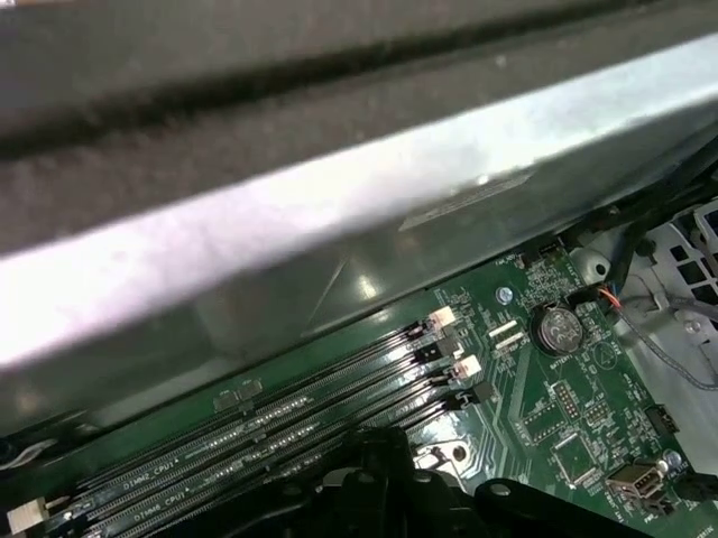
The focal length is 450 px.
### Is it the case that pixel (x=643, y=426) lies farther from the camera than pixel (x=623, y=257)? Write 1 for yes and 0 for no.
0

### How far back is pixel (x=548, y=411) relative to pixel (x=206, y=474), as seen by the camera? No need to be exact. Say it as you would aloud.
Four centimetres

### distance pixel (x=609, y=279) and pixel (x=623, y=257)
No need to be exact. Say it as you would aloud.
Two centimetres

### i need the depth for pixel (x=471, y=452)
No need to be exact. Say it as you would aloud.
Seventeen centimetres

### From this vantage point, how far off is pixel (x=679, y=441)? No need to be exact. Say it as you would aloud.
Twenty-one centimetres

